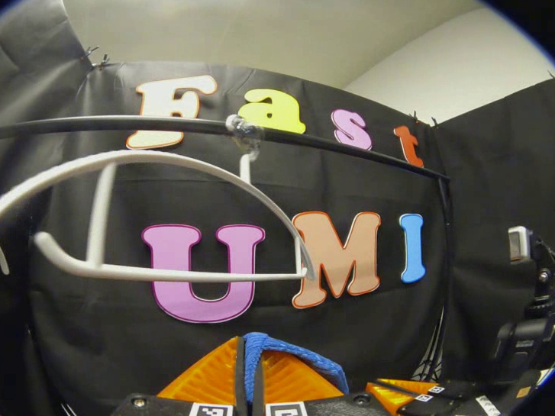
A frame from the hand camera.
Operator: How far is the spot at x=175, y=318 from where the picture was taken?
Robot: 50.2 cm
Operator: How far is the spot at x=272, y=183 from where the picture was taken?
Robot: 66.5 cm
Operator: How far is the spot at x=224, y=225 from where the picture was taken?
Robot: 60.3 cm
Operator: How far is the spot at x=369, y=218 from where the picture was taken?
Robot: 75.0 cm
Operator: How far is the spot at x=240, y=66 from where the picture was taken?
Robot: 78.1 cm
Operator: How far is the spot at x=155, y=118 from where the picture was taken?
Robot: 19.9 cm
